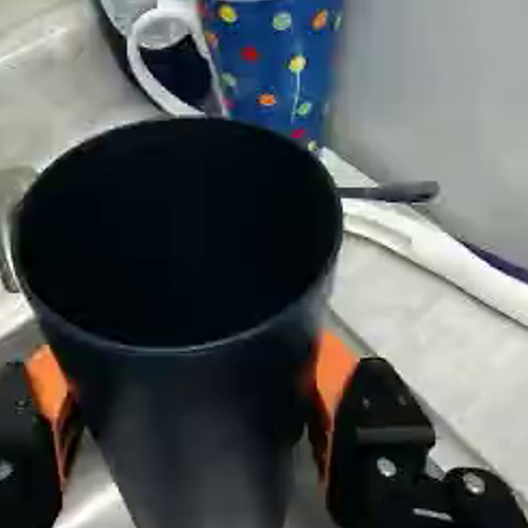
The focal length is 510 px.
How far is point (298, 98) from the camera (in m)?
0.301
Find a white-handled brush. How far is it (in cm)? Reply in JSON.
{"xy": [518, 300], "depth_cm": 26.3}
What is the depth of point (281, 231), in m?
0.133
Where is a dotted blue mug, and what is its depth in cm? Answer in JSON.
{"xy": [274, 39], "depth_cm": 26.5}
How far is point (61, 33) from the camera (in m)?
0.365
